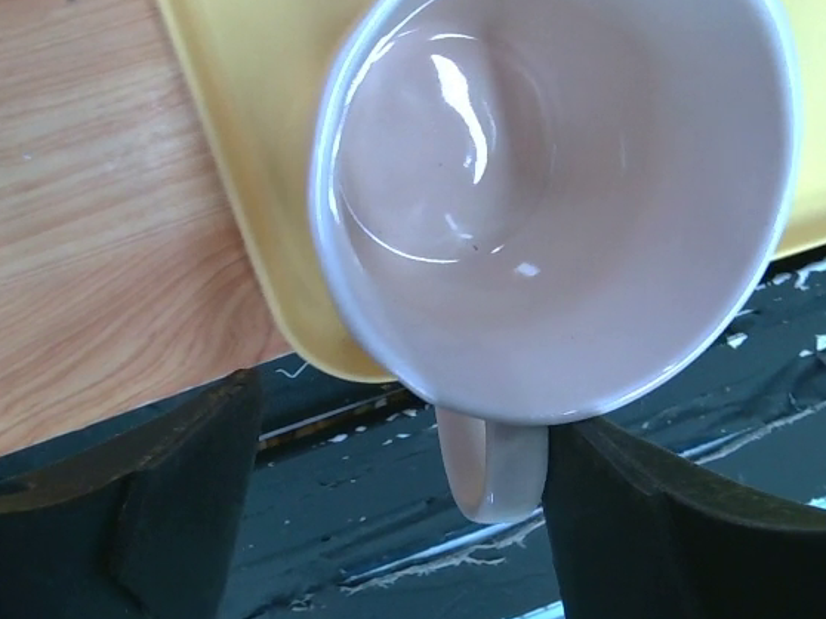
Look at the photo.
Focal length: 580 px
Q1. What distance separates the yellow tray at (x=256, y=25) from the camera (centimeters)? Answer in a sentence.
A1. The yellow tray at (x=256, y=25) sits about 15.5 cm away.

Q2. What's the sideways correction so the jaws line up with the yellow tray at (x=256, y=25) (centimeters)? Tell me briefly.
A2. Should be 3.9 cm left.

